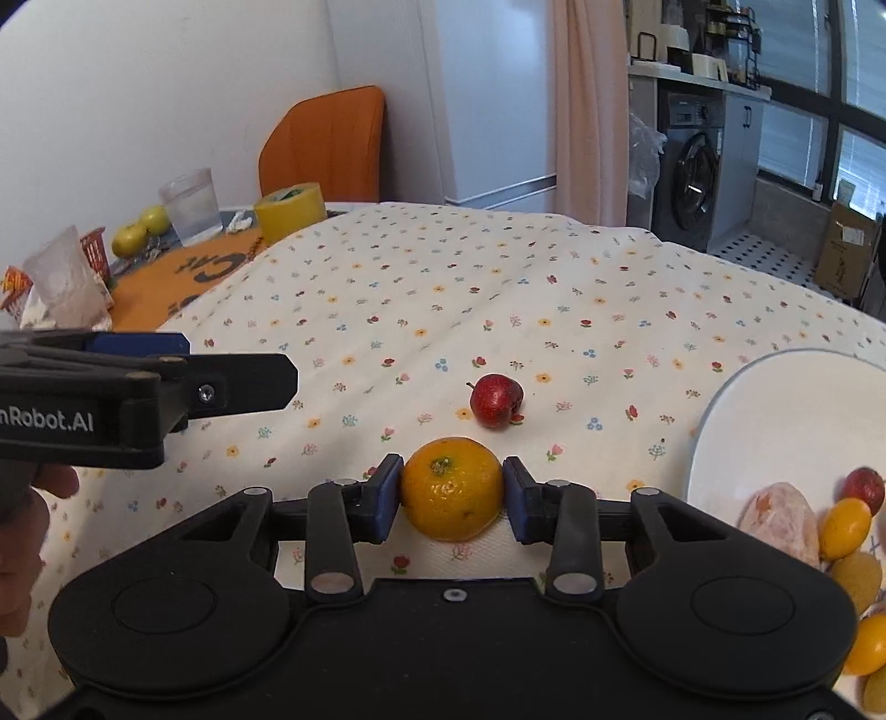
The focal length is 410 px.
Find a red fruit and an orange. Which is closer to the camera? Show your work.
Red fruit: pixel (496, 396), depth ≈ 18.4 cm
Orange: pixel (450, 483), depth ≈ 11.8 cm
Comparison: 11.8 < 18.4
Closer to the camera: orange
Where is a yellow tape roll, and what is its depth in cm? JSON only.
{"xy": [287, 211], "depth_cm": 39.3}
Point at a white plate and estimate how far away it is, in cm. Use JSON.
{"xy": [801, 418], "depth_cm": 13.6}
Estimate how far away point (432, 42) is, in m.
0.655
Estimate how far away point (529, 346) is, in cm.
23.7
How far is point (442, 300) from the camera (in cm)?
28.2
